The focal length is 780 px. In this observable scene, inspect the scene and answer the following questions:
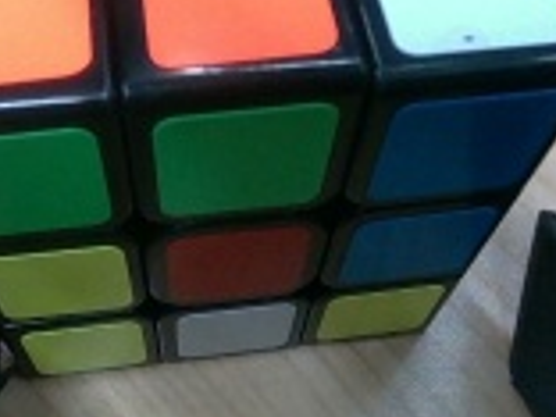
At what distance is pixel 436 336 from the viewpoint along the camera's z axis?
0.109 m

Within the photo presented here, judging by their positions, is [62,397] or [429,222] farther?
[62,397]

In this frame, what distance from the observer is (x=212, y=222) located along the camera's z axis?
66mm

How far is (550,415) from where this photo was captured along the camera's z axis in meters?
0.098

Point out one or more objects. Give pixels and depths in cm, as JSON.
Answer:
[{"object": "cube", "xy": [212, 33], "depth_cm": 5.4}]

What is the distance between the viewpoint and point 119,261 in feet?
0.226

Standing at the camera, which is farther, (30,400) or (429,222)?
(30,400)

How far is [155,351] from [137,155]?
1.88 inches

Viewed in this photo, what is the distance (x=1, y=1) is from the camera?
0.054m

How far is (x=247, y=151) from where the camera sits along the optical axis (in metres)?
0.058

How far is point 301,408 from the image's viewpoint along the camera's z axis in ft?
0.335

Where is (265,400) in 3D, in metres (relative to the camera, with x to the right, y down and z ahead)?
(-0.002, 0.025, 0.102)

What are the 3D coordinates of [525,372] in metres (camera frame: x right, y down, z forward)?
(0.032, 0.021, 0.104)

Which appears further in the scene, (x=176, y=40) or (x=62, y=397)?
(x=62, y=397)

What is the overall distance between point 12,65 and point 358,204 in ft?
0.101

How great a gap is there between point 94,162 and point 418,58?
0.95 inches

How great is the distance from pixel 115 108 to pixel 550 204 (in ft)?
0.285

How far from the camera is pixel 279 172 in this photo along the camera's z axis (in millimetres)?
61
